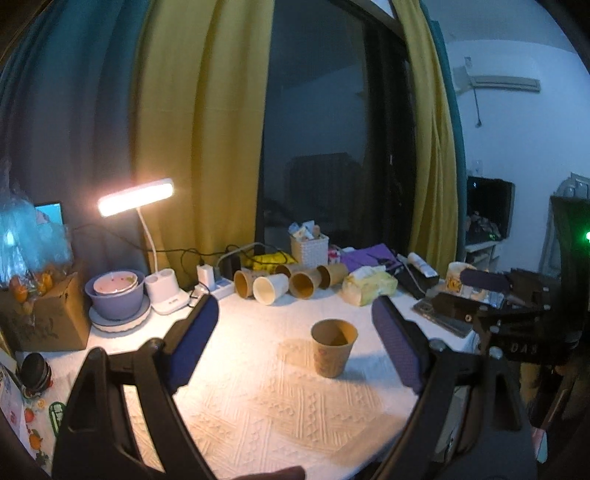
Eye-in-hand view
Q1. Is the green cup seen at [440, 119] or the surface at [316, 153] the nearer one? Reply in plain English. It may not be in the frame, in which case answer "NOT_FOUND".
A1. NOT_FOUND

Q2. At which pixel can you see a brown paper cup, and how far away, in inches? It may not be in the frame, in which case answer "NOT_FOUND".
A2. [334, 347], 11.5 inches

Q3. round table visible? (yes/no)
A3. no

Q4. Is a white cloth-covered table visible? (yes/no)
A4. yes

